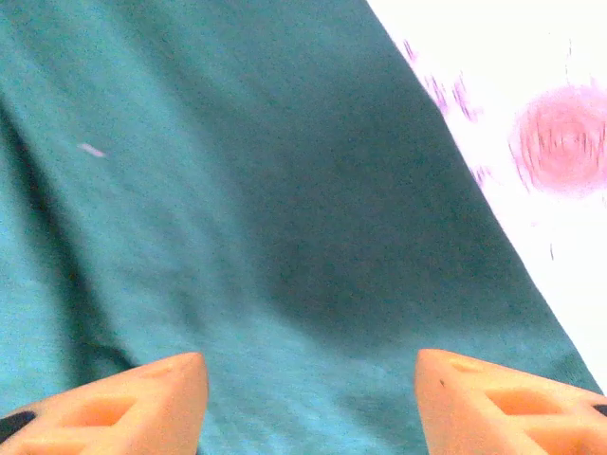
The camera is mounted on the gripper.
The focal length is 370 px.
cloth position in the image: [237, 190]
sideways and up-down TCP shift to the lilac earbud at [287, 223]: lilac earbud not found
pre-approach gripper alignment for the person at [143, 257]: not visible
